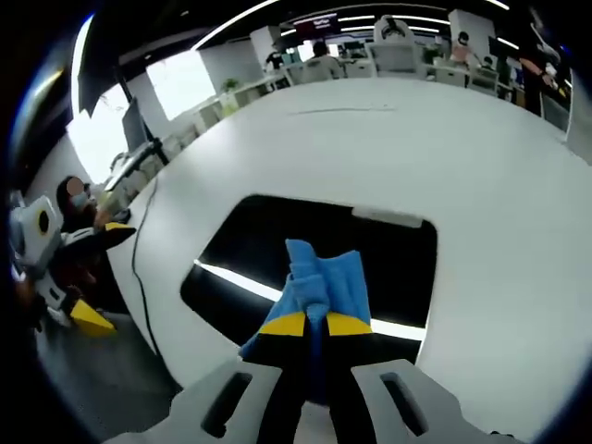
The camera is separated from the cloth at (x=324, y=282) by 4.6 inches.
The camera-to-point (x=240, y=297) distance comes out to 6.2 inches.
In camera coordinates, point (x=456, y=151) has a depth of 8.6 inches.
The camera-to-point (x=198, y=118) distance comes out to 134.2 inches.
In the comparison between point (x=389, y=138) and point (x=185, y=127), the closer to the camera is point (x=389, y=138).
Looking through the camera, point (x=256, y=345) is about 2.8 inches away.
